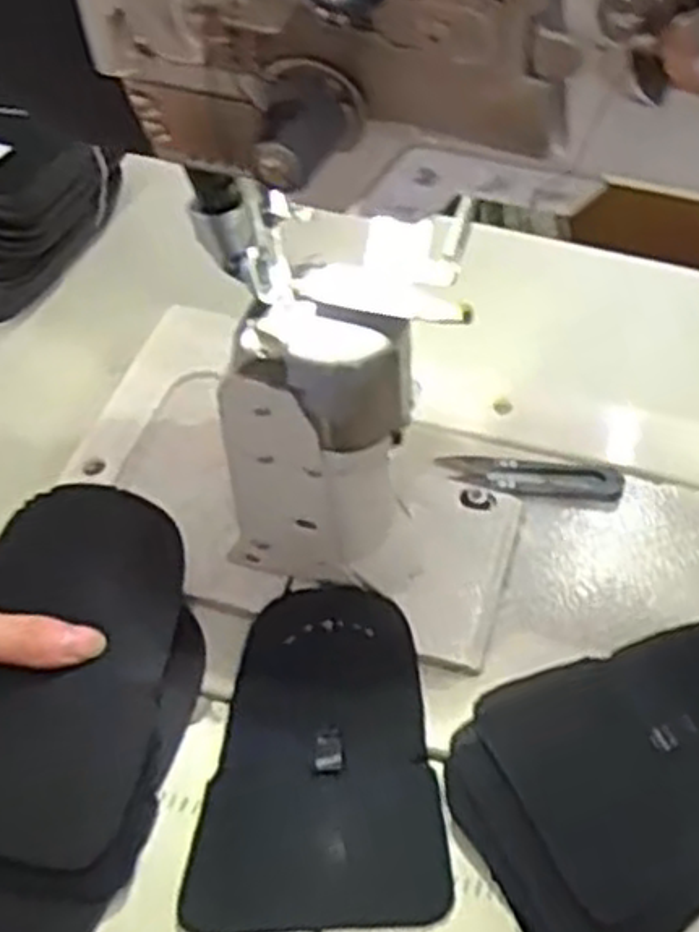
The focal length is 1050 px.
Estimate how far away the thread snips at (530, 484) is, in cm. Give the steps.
Endpoints: (437, 467), (625, 484)
True size ≈ 10.3 cm
Apparent size = √((625 - 437)² + (484 - 467)²) = 189 px
Depth = focal length × true size / apparent size = 1050 × 10.3 / 189 = 57.2 cm
